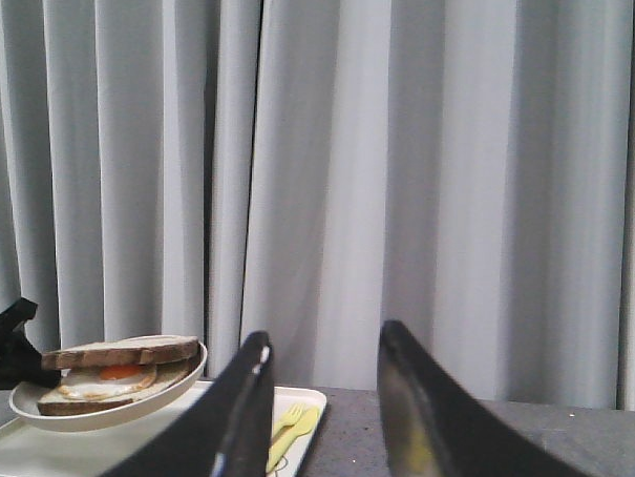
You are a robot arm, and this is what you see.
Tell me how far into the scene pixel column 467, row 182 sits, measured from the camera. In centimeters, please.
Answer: 74.4 centimetres from the camera.
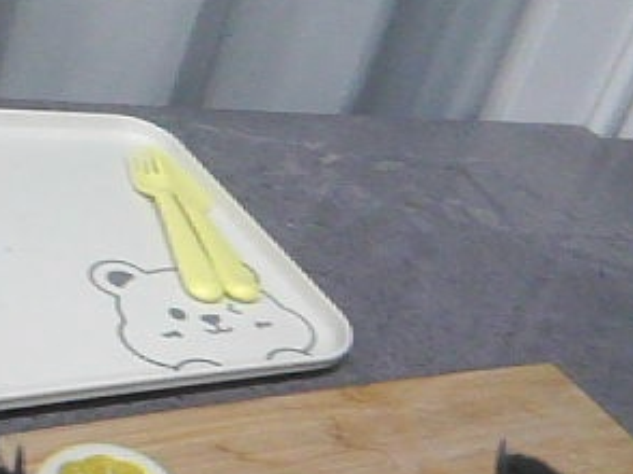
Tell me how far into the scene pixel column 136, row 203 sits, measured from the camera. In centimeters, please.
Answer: 63.5 centimetres from the camera.
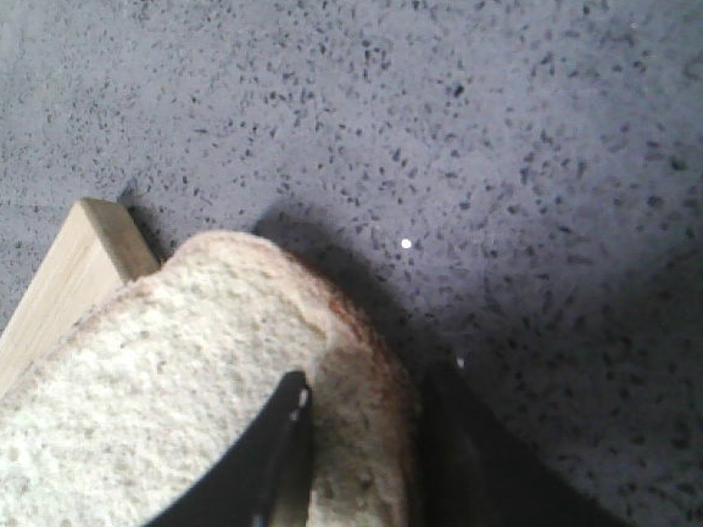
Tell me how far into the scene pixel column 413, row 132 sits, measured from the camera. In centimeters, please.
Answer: 14.5 centimetres from the camera.
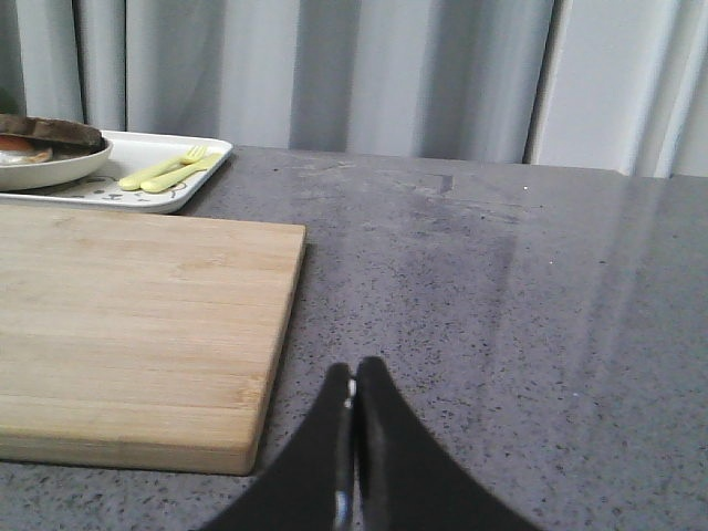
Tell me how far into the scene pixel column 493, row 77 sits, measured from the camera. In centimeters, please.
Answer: 73.6 centimetres from the camera.
